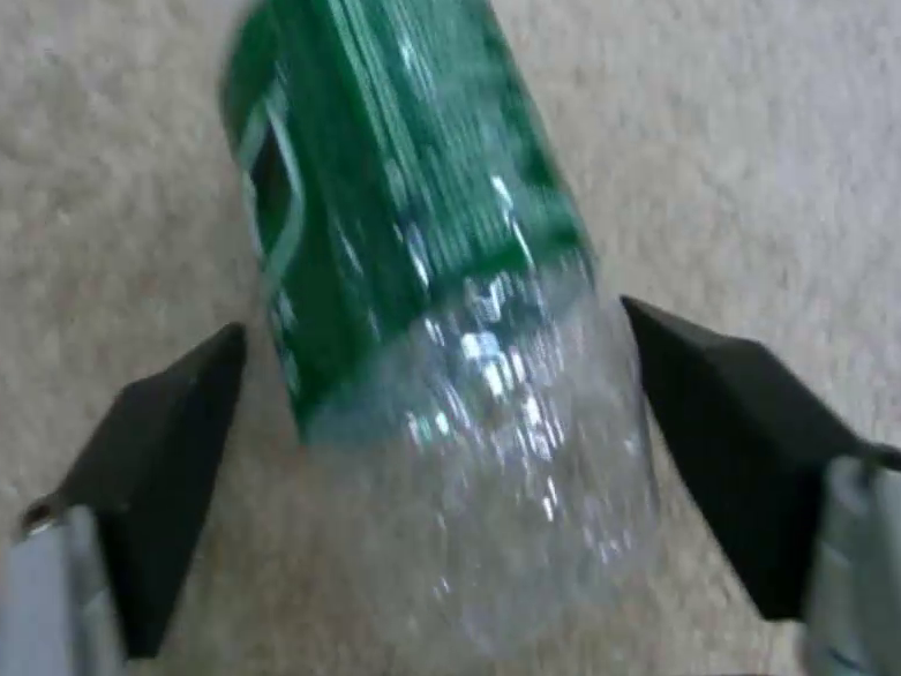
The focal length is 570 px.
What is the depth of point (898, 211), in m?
0.198
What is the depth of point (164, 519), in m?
0.090
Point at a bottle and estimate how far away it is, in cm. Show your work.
Location: (372, 66)
Edge pixels: (264, 284), (573, 205)
Size in pixels = sqrt((573 - 264)^2 + (284 - 205)^2) = 319 px
Physical size: about 5.7 cm
Depth = focal length * physical size / size in pixels = 570 * 5.7 / 319 = 10.2 cm
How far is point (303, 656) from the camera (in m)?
0.113
